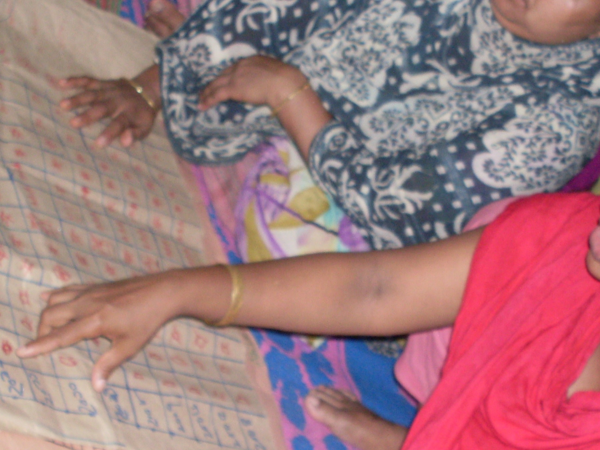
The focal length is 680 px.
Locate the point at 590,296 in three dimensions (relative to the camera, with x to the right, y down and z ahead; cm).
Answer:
(50, 12, 112)

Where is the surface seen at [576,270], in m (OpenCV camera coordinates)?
(0.48, 0.08, 1.14)

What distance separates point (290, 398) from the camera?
1403mm

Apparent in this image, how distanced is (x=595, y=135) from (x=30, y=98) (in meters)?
1.12

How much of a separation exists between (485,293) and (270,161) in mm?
665

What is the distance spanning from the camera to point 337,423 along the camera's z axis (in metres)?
1.42

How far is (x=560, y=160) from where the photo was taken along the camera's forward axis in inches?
52.4

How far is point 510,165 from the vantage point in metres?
1.31

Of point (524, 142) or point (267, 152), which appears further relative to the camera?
point (267, 152)

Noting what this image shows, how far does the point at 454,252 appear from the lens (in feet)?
3.95

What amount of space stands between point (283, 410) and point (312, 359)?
0.62ft

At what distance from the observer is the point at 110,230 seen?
1288mm

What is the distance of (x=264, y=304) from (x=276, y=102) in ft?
1.78

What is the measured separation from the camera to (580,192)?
129cm

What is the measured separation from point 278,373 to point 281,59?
0.71m

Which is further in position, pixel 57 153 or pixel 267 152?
pixel 267 152

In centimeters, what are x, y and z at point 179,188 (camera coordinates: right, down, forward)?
(-26, -8, 155)

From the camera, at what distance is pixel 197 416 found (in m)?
1.14

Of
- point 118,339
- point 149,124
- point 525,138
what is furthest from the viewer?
point 149,124

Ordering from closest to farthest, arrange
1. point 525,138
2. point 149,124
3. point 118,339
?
point 118,339 < point 525,138 < point 149,124

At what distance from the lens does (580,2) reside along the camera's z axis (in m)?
1.25

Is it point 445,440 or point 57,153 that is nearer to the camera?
point 445,440

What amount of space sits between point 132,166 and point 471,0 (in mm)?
781
